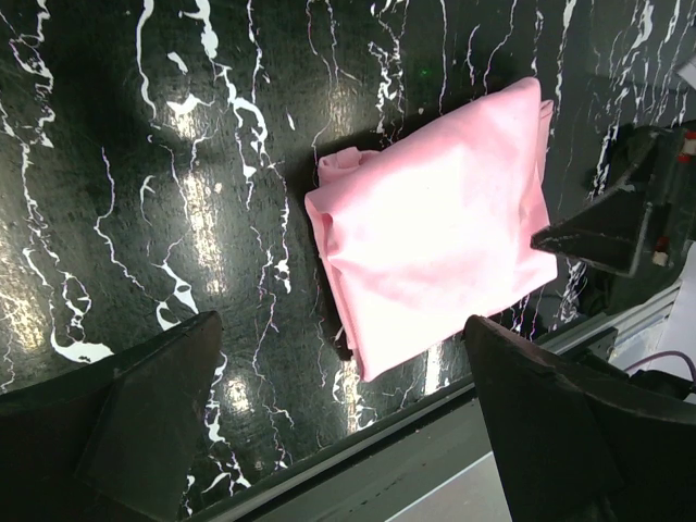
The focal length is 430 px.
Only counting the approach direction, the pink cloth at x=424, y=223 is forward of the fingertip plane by 13.5cm.
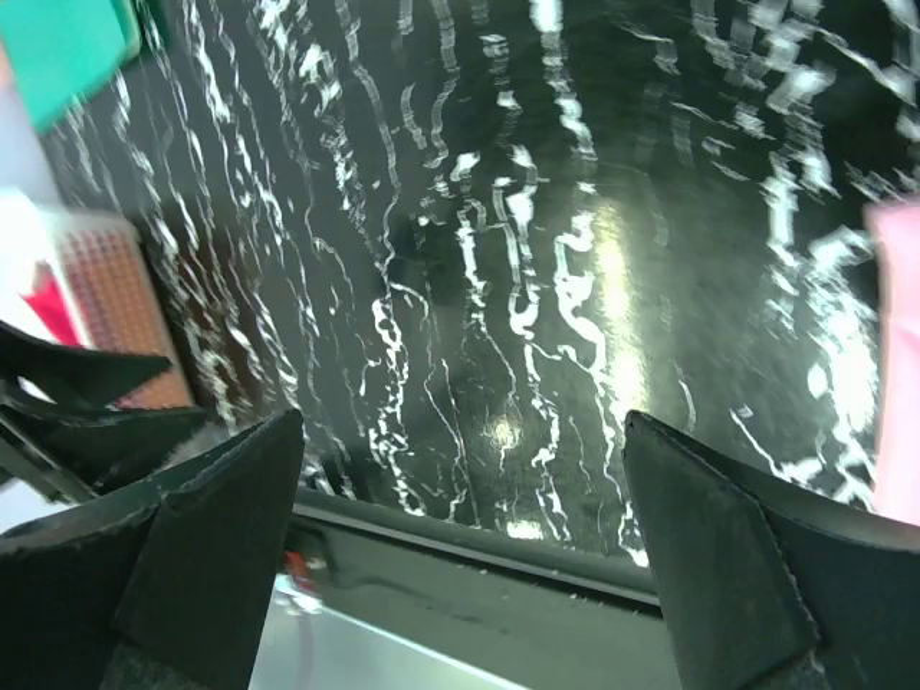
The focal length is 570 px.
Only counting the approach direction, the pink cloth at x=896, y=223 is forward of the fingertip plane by 10.3cm.
